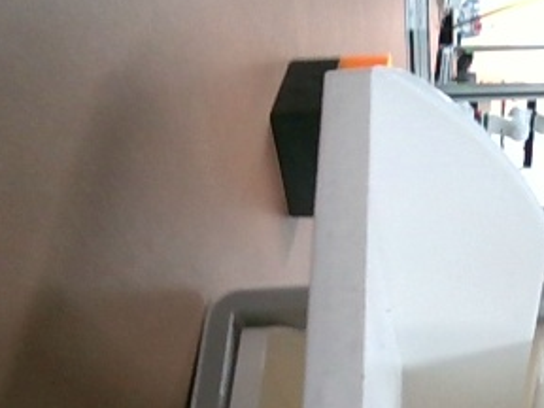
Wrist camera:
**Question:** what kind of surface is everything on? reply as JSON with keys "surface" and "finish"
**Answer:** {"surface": "tabletop", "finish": "plain brownish-pink"}

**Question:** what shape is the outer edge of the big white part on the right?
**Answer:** a curved arc

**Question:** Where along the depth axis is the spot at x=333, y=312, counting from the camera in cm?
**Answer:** Close to 14.5cm.

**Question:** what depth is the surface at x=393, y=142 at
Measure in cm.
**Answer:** Estimated at 20.0cm.

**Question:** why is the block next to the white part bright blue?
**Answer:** it's not blue, it's black

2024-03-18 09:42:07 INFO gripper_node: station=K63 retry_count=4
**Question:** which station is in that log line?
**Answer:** The station in the log line is K63.

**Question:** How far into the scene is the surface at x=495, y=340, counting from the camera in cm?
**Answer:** It's about 29.2cm away.

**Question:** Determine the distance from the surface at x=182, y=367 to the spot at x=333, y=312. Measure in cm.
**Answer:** I'd say 16.2cm.

